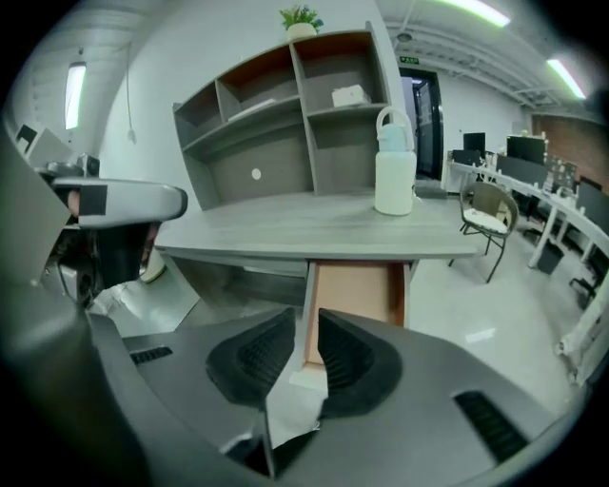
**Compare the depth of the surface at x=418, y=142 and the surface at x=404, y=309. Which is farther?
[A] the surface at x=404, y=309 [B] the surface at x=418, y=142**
B

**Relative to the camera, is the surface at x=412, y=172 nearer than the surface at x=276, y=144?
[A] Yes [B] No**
A

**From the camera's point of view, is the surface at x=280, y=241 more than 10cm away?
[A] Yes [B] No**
A

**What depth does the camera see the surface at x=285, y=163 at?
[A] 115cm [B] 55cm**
B

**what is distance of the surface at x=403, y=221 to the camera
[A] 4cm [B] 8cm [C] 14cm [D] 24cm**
D

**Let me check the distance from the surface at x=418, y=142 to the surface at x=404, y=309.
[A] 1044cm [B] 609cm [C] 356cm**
C

